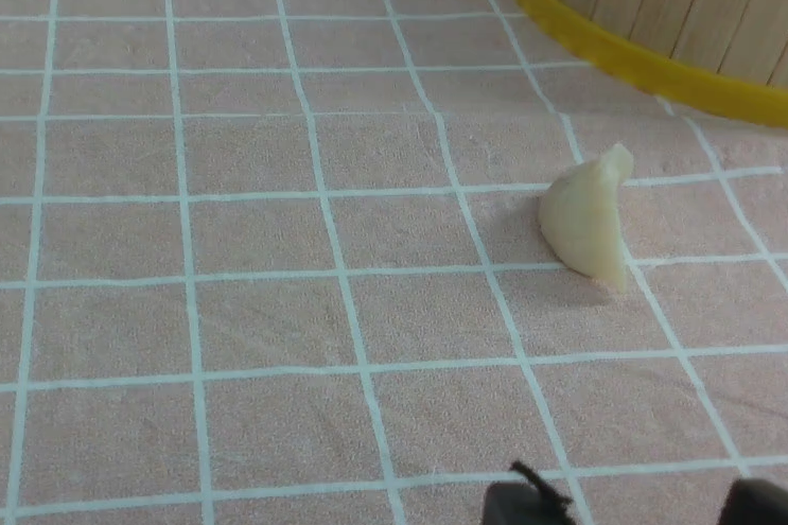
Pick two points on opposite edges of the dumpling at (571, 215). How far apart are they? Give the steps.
Physical span ≈ 2.6 cm
Endpoints: (538, 214), (619, 217)
Apparent span = √((619 − 538)² + (217 − 214)²) = 81 px
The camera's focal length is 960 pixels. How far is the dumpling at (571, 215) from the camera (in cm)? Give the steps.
Depth = focal length × physical span / apparent span = 960 × 2.6 / 81 = 30.8 cm
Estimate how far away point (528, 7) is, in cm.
42.4
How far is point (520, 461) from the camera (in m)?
0.254
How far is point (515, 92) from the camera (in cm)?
38.1
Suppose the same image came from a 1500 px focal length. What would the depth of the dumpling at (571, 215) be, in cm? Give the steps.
Depth = focal length × physical span / apparent span = 1500 × 2.6 / 81 = 48.1 cm
